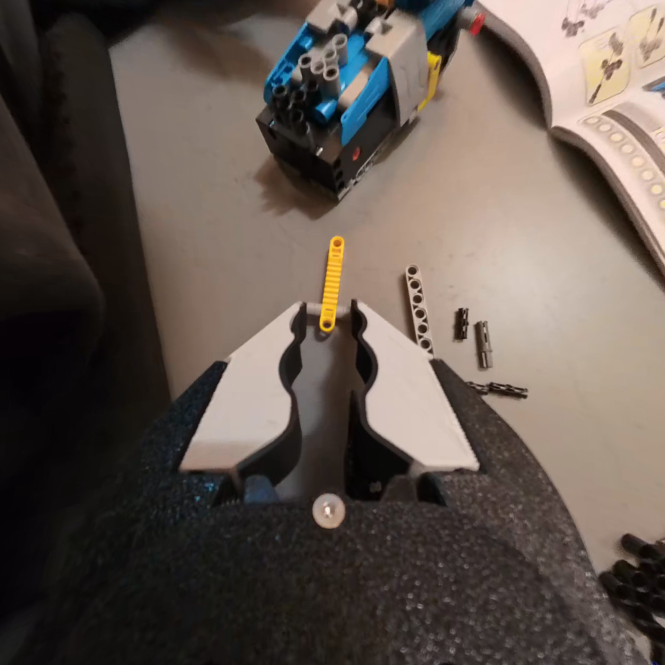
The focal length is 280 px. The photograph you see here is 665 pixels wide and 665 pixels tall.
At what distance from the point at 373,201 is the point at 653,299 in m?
0.149

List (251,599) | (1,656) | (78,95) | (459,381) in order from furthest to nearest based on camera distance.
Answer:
(78,95) → (1,656) → (459,381) → (251,599)

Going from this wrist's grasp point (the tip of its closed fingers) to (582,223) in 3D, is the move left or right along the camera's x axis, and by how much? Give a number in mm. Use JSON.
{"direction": "right", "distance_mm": 133}

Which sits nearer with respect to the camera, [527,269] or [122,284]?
[527,269]

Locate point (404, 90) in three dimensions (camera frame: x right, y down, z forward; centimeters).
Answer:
(3.6, -12.3, 14.2)

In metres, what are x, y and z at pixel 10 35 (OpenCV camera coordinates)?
(-0.186, -0.172, 0.161)

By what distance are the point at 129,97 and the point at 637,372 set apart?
1.230 ft

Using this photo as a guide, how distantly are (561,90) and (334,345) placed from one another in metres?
0.184

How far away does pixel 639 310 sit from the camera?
0.135 meters

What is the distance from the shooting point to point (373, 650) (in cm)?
3.7

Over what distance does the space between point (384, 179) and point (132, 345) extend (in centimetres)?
17.9

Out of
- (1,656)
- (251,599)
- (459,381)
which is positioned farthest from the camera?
(1,656)

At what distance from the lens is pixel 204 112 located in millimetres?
205

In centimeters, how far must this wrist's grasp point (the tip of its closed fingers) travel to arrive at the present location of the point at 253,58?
20.4

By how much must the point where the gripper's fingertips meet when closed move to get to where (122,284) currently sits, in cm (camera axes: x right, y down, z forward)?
(-12.6, -1.4, 1.6)

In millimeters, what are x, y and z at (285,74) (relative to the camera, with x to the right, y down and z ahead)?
(-25, -136, 147)

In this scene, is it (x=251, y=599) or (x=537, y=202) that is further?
(x=537, y=202)

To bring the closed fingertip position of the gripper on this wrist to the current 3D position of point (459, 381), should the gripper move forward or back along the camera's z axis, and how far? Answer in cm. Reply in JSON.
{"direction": "back", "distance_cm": 6.7}

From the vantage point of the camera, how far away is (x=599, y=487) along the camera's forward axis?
0.124m

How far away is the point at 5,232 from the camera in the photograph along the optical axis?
0.085 m

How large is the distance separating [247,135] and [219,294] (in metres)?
0.116

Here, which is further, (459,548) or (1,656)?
(1,656)

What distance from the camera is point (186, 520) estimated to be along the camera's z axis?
0.176 ft

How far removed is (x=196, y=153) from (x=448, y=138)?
0.557 feet

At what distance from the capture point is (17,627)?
0.134 m

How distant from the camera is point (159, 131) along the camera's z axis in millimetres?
208

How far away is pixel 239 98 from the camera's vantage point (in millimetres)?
202
